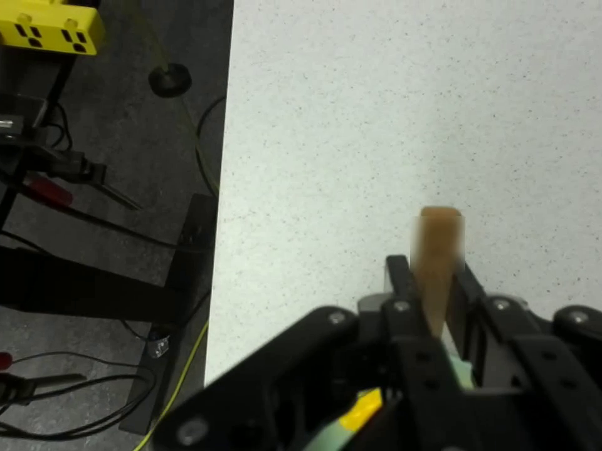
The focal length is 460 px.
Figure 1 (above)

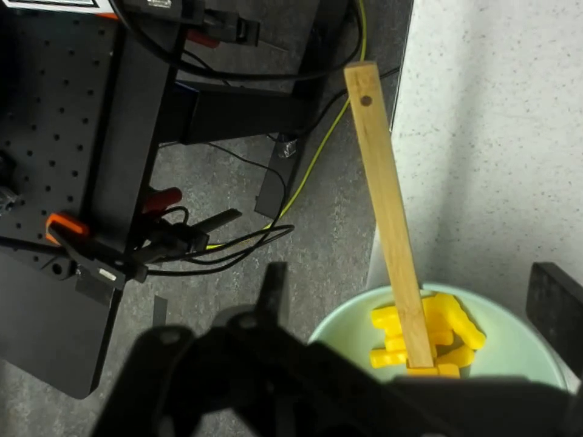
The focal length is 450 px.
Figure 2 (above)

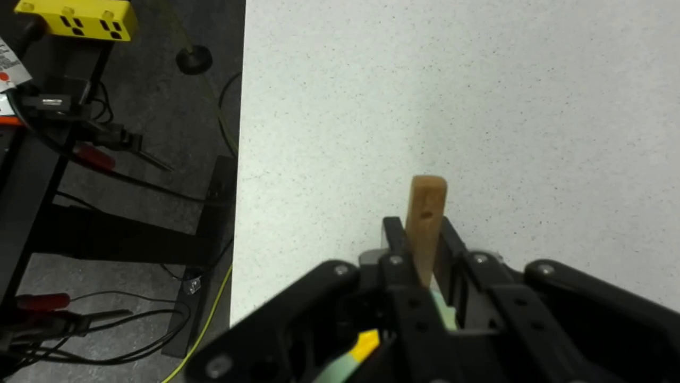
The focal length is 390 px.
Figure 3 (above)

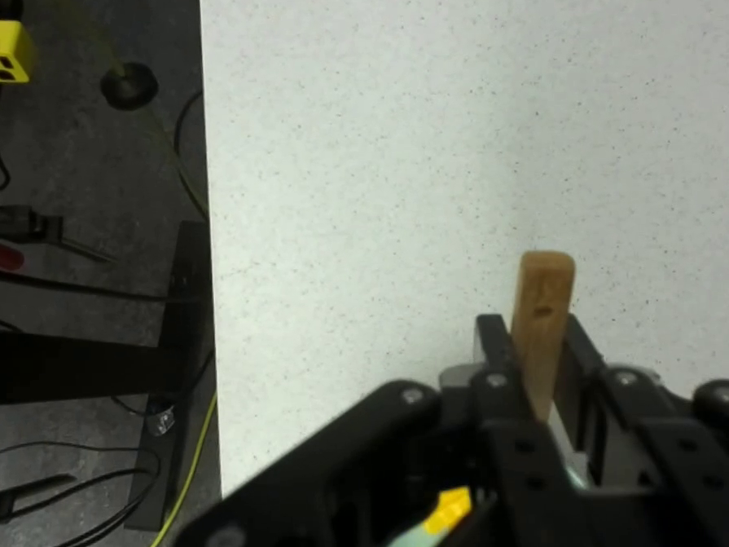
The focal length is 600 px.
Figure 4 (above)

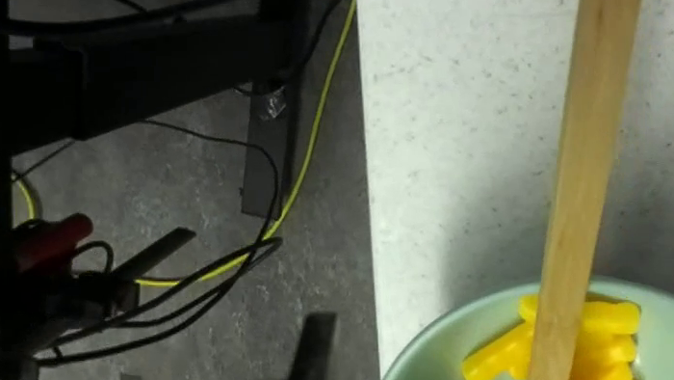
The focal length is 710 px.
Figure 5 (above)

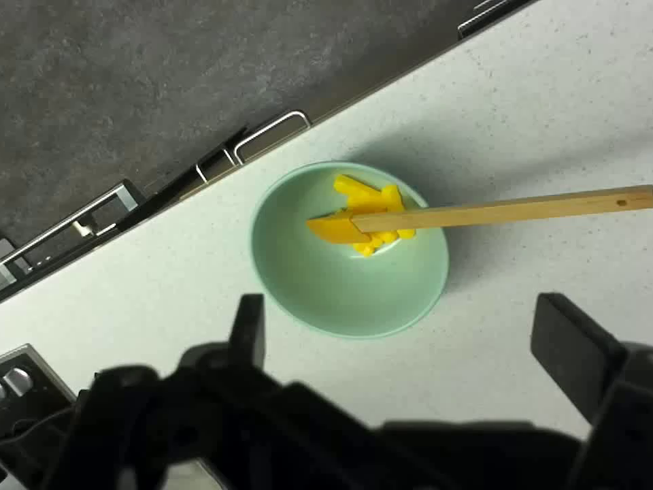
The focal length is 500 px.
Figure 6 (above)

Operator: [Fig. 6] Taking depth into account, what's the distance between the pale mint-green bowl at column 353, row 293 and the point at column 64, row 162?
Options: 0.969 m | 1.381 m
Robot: 1.381 m
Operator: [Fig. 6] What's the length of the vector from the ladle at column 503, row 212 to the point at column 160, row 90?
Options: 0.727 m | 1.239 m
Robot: 1.239 m
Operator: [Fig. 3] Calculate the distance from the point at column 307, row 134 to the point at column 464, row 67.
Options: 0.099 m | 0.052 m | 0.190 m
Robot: 0.190 m
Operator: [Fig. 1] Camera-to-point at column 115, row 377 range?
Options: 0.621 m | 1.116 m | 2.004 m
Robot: 1.116 m
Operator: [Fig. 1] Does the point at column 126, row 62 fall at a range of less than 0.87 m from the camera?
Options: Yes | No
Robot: No
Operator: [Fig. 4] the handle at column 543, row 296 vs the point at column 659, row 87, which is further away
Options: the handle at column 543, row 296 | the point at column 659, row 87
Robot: the point at column 659, row 87
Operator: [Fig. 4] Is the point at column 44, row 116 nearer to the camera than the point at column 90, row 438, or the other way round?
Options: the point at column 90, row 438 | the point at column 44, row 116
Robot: the point at column 90, row 438
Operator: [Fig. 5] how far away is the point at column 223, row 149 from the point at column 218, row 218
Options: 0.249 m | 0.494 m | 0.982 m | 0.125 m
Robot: 0.125 m
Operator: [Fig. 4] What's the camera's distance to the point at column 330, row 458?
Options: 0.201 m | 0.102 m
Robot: 0.102 m
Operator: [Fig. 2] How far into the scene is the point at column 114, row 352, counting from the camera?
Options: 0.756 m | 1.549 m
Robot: 1.549 m
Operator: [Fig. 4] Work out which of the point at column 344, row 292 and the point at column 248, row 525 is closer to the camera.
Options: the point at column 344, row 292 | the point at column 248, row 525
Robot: the point at column 248, row 525
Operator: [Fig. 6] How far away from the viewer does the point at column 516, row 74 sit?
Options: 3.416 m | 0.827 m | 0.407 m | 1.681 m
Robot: 0.407 m
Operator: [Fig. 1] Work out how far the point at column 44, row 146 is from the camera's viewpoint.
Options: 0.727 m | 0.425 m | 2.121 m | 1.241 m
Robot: 0.425 m
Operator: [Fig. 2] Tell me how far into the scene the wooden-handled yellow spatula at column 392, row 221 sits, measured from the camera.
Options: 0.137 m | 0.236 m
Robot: 0.236 m
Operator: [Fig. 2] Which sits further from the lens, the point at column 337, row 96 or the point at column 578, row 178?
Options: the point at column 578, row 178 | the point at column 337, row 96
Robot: the point at column 337, row 96
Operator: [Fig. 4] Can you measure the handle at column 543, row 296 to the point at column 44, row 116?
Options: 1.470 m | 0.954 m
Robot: 1.470 m
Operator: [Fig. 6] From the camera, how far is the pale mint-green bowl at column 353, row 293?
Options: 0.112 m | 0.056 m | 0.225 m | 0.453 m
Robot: 0.453 m
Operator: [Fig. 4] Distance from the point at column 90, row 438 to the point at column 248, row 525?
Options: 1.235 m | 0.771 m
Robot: 1.235 m
